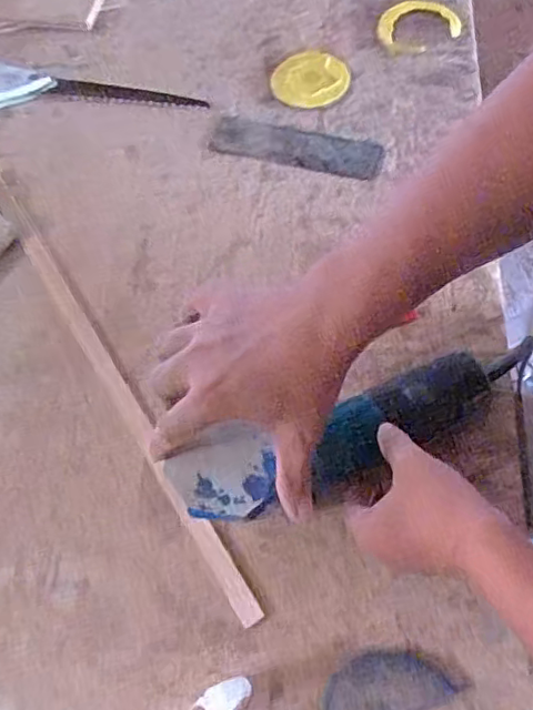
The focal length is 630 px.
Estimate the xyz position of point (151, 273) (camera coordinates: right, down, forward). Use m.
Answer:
(-0.112, -0.083, 0.681)

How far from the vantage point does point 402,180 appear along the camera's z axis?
695 millimetres

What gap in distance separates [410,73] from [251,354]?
0.54 m

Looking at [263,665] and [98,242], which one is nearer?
[263,665]

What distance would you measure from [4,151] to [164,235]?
24.2cm

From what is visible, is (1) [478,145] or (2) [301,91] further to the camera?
(2) [301,91]

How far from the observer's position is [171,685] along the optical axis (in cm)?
49.8

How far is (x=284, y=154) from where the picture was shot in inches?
29.05

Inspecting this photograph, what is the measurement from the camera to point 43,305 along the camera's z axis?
674mm

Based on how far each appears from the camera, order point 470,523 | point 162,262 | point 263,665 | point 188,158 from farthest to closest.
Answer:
point 188,158
point 162,262
point 263,665
point 470,523

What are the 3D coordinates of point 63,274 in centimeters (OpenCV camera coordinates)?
(-19.9, -8.1, 68.5)

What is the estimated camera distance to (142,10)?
89.5cm

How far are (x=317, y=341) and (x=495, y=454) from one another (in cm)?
25.2

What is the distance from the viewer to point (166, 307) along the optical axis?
0.66 m

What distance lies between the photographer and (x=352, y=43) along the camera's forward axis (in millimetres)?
799

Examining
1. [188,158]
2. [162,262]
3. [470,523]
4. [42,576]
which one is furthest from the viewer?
[188,158]

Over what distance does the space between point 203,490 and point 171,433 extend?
5.1cm

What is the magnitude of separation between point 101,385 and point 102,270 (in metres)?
0.13

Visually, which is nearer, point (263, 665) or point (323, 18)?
point (263, 665)

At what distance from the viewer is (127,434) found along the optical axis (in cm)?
60.5

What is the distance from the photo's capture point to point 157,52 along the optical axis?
843 mm

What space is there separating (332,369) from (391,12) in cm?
62.7

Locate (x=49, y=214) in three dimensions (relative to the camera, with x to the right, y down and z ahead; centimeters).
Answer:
(-23.0, -15.3, 74.3)
